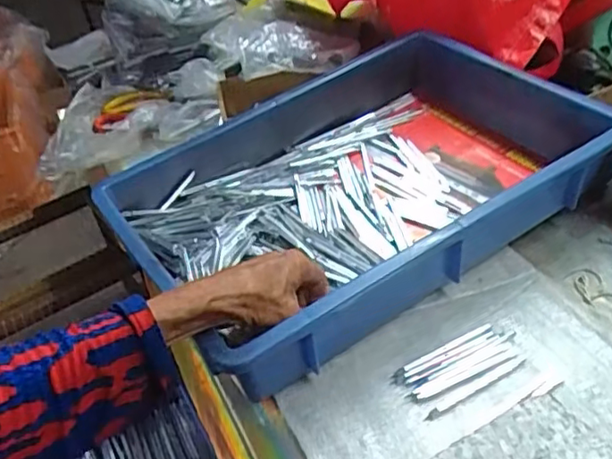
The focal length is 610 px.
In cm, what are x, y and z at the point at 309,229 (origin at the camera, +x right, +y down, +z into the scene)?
(0.3, 0.0, 60.4)

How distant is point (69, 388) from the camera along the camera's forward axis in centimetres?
35.6

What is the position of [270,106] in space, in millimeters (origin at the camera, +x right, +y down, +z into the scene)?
(-39, -133, 665)

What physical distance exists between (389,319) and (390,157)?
227 mm

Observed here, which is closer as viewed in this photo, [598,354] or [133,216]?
[598,354]

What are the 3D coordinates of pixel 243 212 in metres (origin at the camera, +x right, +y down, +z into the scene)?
(-0.063, -0.018, 0.622)

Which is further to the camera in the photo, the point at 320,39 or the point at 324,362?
the point at 320,39

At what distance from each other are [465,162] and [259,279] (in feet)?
1.084

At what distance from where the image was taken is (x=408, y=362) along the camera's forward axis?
1.602ft

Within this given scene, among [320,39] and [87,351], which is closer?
[87,351]

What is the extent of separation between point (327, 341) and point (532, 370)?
0.158 m

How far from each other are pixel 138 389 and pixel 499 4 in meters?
0.568

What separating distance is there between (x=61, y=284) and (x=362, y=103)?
59.5 centimetres

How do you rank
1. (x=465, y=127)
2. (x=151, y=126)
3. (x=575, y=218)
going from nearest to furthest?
(x=575, y=218)
(x=465, y=127)
(x=151, y=126)

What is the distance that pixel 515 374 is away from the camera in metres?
0.469

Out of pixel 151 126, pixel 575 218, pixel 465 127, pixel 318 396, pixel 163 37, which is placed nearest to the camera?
pixel 318 396

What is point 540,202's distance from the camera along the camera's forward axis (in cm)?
54.2

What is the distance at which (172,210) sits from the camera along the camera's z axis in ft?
2.108

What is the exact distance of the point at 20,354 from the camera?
351 millimetres

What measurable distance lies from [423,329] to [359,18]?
0.466m

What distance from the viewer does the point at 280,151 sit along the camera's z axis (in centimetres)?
70.6

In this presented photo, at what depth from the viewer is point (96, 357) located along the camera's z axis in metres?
0.367

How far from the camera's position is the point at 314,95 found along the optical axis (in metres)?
0.687
